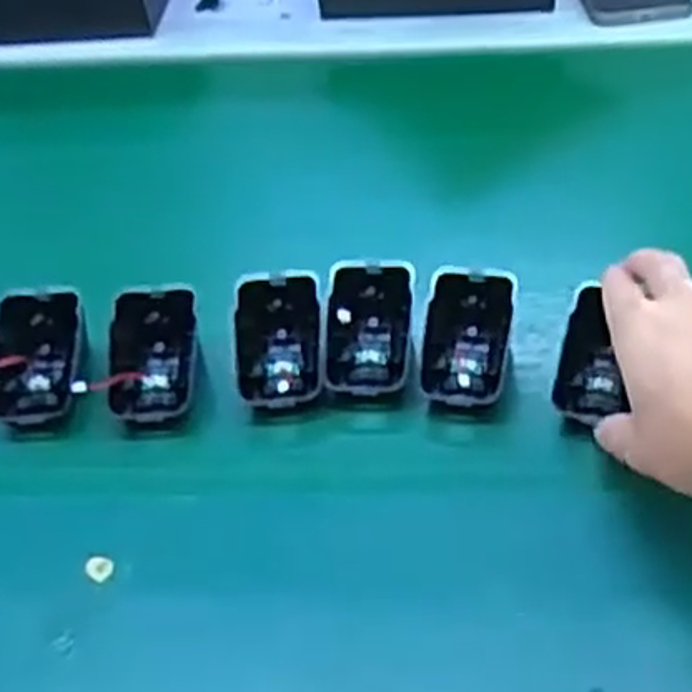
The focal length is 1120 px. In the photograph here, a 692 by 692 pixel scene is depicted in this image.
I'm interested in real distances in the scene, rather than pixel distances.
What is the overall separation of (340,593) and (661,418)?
160 mm

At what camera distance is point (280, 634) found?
48.0cm

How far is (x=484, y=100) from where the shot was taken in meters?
0.915

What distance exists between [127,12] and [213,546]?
0.459 m

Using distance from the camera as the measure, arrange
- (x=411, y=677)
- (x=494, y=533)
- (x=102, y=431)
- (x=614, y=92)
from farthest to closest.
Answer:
(x=614, y=92)
(x=102, y=431)
(x=494, y=533)
(x=411, y=677)

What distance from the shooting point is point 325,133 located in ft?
3.033

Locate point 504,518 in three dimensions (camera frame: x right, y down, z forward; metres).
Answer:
(0.073, 0.078, 0.514)

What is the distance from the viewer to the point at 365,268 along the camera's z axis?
22.62 inches

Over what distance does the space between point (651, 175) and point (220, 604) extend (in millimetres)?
607

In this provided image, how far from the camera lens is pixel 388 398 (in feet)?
1.846

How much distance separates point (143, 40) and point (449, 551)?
50.9 centimetres

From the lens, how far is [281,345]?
584mm

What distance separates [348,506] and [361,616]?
0.066 m

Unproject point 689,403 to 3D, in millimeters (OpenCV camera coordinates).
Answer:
(129, 22, 415)

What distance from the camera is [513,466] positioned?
1.772 ft

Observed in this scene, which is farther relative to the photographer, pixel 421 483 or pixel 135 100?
pixel 135 100

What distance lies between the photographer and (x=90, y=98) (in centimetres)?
92.8

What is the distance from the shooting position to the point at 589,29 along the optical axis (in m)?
0.797

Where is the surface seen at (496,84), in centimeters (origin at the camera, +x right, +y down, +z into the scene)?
(12.4, -21.6, 90.6)

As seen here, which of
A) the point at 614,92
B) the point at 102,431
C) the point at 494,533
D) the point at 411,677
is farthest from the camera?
the point at 614,92

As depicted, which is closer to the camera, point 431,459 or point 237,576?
point 237,576

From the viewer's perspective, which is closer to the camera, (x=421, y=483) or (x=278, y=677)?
(x=278, y=677)

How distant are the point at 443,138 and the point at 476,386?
1.418 feet
